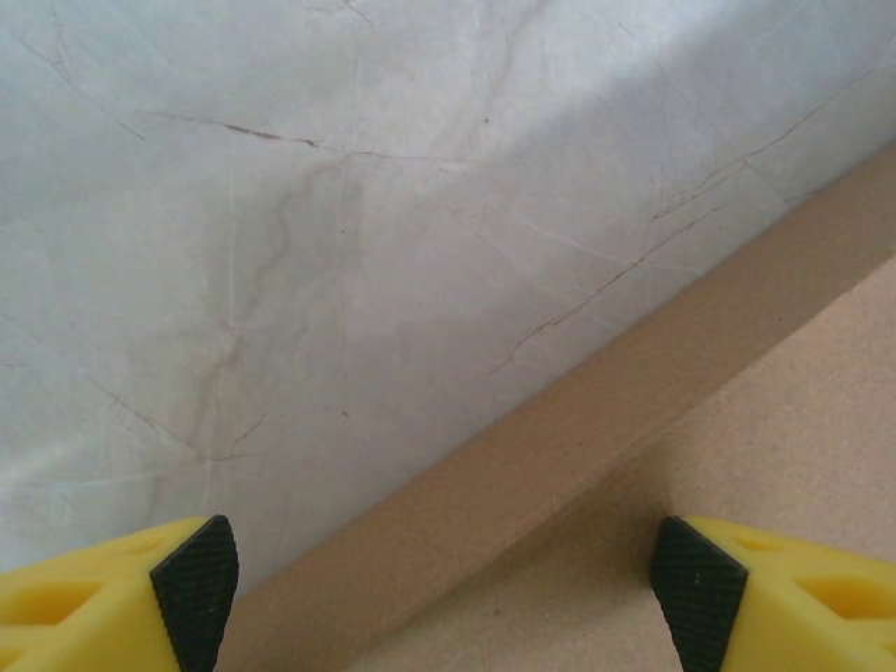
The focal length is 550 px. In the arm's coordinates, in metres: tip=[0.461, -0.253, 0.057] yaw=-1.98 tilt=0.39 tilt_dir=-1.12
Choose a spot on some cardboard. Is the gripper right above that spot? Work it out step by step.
Cardboard: pixel (529, 469)
Going straight down, the gripper lands at: (444, 545)
Gap right in the image ~ 0.018 m
Gap up in the image ~ 0.009 m
Image right, in the arm's axes = (cos(yaw), sin(yaw)) = (cos(-1.98), sin(-1.98)) = (-0.398, -0.917)
Image up, in the arm's axes = (-sin(yaw), cos(yaw)) = (0.917, -0.398)
Move = gap right * image right + gap up * image up = 0.018 * (-0.398, -0.917) + 0.009 * (0.917, -0.398) = (0.001, -0.020) m
Goal = tip + move = (0.461, -0.253) + (0.001, -0.020) = (0.462, -0.273) m
Distance to move = sqrt(0.001**2 + (-0.020)**2) = 0.02002 m
Lined up (within 0.02 m)? 0.02002 >= 0.02, so no
